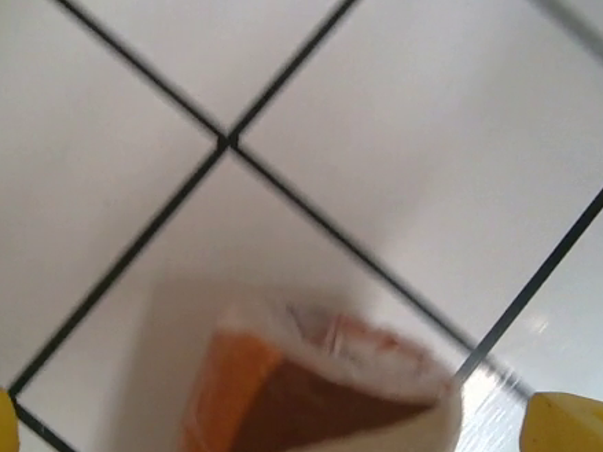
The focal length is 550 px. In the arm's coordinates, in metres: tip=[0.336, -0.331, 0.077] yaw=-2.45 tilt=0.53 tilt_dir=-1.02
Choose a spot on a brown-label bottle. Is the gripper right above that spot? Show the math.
Brown-label bottle: at (305, 437)
Spot straight below the gripper: (266, 409)
Gap right in the image ≈ 0.007 m
Gap up in the image ≈ -0.006 m
Image right, in the arm's axes = (cos(yaw), sin(yaw)) = (cos(-2.45), sin(-2.45)) = (-0.770, -0.638)
Image up, in the arm's axes = (-sin(yaw), cos(yaw)) = (0.638, -0.770)
Move = gap right × image right + gap up × image up = 0.007 × (-0.770, -0.638) + (-0.006) × (0.638, -0.770) = (-0.009, 0.000) m
New position = tip + move = (0.336, -0.331) + (-0.009, 0.000) = (0.327, -0.331) m
Distance to move = √((-0.009)² + 0.000²) = 0.009 m
Lined up (within 0.02 m)? 0.009 < 0.02, so yes
